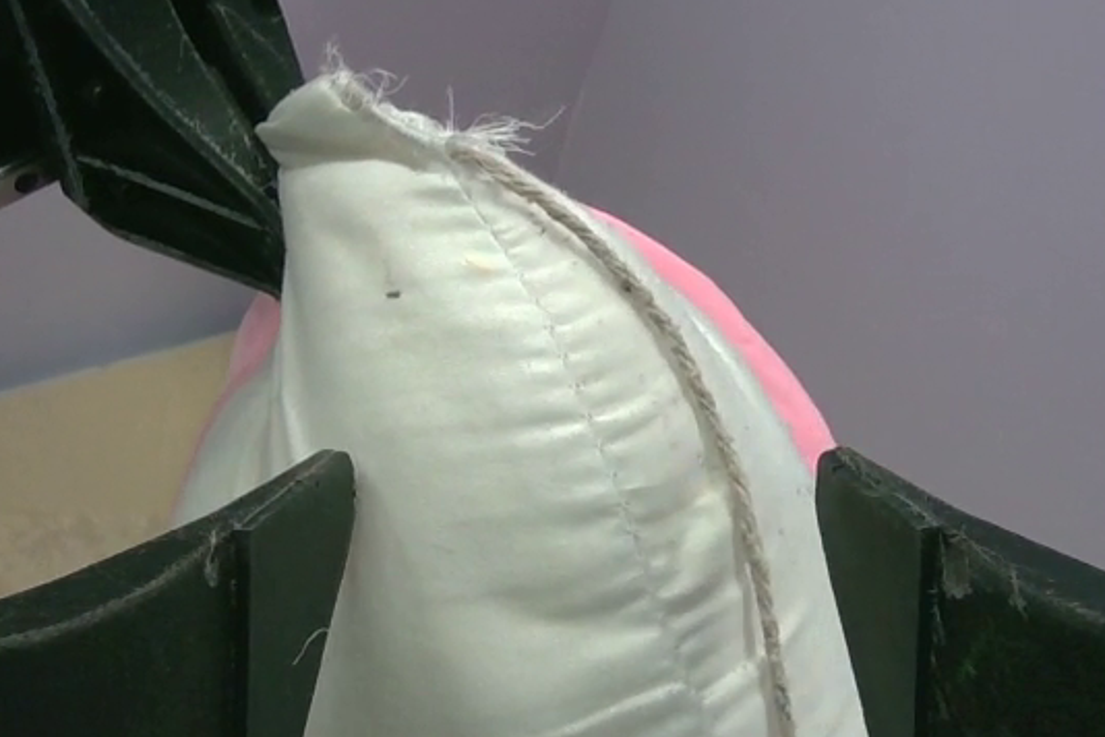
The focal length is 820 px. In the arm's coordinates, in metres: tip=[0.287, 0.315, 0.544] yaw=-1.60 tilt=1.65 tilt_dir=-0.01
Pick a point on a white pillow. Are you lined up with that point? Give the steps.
White pillow: at (547, 690)
Spot straight below the gripper: (584, 461)
Gap right in the picture ≈ -0.002 m
Gap up in the picture ≈ -0.035 m
Picture right, in the arm's axes = (cos(yaw), sin(yaw)) = (cos(-1.60), sin(-1.60)) = (-0.029, -1.000)
Picture up, in the arm's axes = (-sin(yaw), cos(yaw)) = (1.000, -0.029)
Move = gap right * picture right + gap up * picture up = -0.002 * (-0.029, -1.000) + (-0.035) * (1.000, -0.029) = (-0.035, 0.003) m
Target = tip + move = (0.287, 0.315) + (-0.035, 0.003) = (0.252, 0.318) m
Length of the move = sqrt((-0.035)^2 + 0.003^2) = 0.035 m
Lined up (within 0.02 m)? 0.035 >= 0.02, so no
